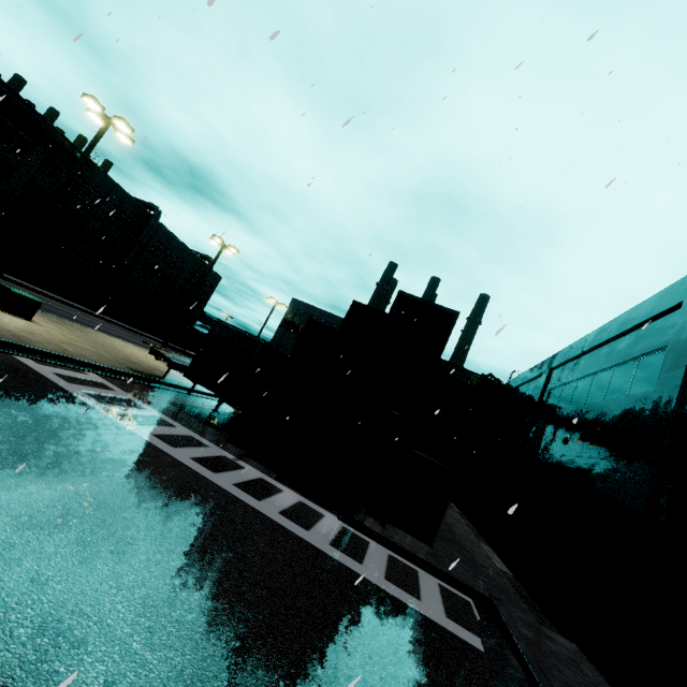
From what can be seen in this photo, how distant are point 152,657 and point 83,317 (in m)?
37.6

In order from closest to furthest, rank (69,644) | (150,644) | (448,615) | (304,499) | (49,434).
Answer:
1. (69,644)
2. (150,644)
3. (49,434)
4. (448,615)
5. (304,499)

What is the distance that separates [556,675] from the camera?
6.34 m

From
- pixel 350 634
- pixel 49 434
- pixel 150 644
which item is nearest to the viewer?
pixel 150 644

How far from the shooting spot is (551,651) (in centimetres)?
736

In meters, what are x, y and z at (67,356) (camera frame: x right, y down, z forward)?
(-9.88, 0.48, 12.28)

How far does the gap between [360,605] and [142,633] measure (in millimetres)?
3788

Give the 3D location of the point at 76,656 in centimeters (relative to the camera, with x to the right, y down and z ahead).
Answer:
(-228, 268, 294)

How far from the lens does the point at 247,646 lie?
392cm

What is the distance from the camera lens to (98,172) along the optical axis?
3900 cm

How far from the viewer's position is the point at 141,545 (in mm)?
4734

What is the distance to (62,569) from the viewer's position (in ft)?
12.3

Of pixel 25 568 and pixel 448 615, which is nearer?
pixel 25 568

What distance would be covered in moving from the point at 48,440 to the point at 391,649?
688 centimetres

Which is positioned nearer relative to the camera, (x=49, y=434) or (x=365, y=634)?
(x=365, y=634)

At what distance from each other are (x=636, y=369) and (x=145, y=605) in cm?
1472

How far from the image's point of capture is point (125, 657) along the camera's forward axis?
3133 mm

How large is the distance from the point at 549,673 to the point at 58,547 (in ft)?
27.2

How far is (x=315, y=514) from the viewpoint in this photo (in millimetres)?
9484

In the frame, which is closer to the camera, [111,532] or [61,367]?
[111,532]

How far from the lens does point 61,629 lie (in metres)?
3.10

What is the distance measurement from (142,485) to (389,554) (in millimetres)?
6476

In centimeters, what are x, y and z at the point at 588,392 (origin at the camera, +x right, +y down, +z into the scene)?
(1037, 206, 1452)
